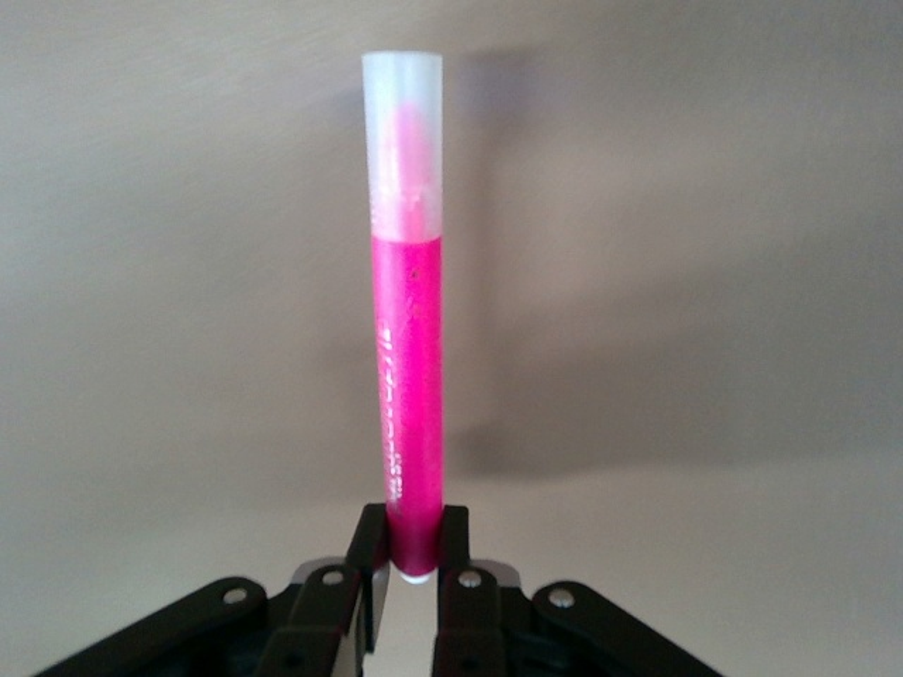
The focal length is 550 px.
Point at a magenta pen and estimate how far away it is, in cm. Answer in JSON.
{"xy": [402, 81], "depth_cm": 10.0}
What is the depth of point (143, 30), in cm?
13.6
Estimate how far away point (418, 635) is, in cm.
23.9
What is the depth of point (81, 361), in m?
0.189
